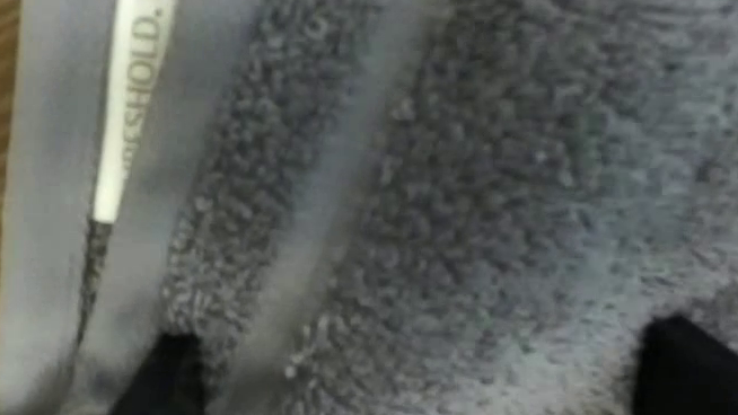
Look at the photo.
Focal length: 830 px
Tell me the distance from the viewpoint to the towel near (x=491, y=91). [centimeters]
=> Roughly 13.5 centimeters
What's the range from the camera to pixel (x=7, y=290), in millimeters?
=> Roughly 137 millimeters
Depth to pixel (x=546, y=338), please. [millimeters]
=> Roughly 149 millimeters
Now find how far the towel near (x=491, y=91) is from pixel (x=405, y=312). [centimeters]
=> Roughly 3.9 centimeters
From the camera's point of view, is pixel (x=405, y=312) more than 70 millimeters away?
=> Yes
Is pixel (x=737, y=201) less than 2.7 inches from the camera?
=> No
